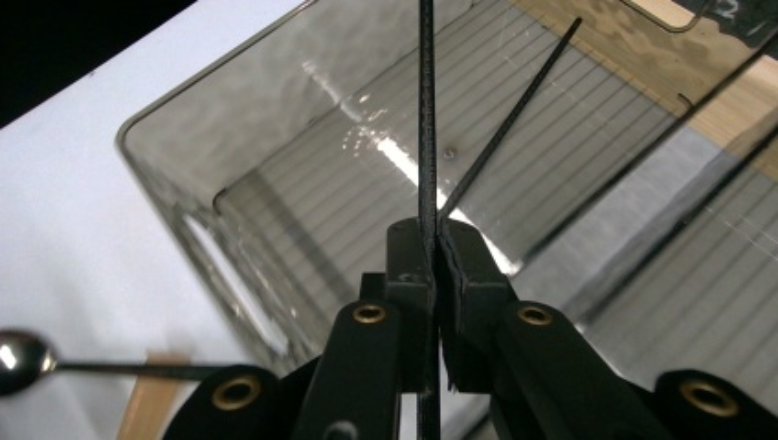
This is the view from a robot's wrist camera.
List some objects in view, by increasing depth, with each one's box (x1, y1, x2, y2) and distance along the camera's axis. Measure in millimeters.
- light wooden board: [514, 0, 778, 150]; 228 mm
- clear plastic bin: [117, 0, 778, 383]; 245 mm

